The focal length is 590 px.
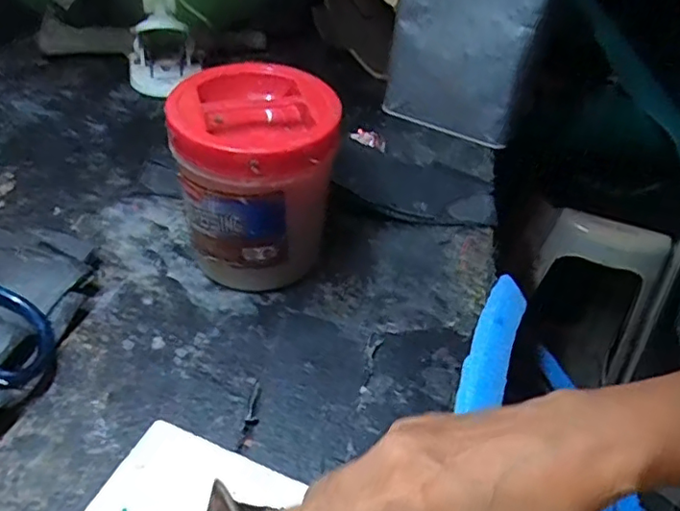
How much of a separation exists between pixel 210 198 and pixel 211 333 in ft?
0.33

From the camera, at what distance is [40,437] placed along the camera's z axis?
14.27 inches

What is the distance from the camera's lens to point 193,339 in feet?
1.41

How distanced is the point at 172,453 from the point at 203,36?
1.826 ft

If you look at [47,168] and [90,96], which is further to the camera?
[90,96]

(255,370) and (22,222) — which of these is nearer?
(255,370)

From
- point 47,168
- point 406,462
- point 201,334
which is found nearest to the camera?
point 406,462

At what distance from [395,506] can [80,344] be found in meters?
0.29

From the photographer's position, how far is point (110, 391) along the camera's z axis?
1.282ft

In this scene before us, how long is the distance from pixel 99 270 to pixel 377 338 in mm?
230

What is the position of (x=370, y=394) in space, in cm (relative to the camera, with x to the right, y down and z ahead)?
(2.1, 9.5, 40.4)

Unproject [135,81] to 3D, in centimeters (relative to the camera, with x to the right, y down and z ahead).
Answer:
(-24.2, -20.7, 69.8)

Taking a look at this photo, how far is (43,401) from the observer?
381 millimetres

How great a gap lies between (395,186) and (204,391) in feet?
0.89

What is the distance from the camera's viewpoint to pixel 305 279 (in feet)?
1.55

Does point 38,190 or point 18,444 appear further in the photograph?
point 38,190

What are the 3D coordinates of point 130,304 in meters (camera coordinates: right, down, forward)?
(-0.161, 0.038, 0.450)

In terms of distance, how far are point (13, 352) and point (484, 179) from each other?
0.45m

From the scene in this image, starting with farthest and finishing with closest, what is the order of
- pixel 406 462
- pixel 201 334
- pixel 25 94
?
pixel 25 94 > pixel 201 334 > pixel 406 462

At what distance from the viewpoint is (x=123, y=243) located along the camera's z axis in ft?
1.64

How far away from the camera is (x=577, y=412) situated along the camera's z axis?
0.25 m

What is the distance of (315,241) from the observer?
1.562 ft

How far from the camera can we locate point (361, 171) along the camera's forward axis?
0.55m
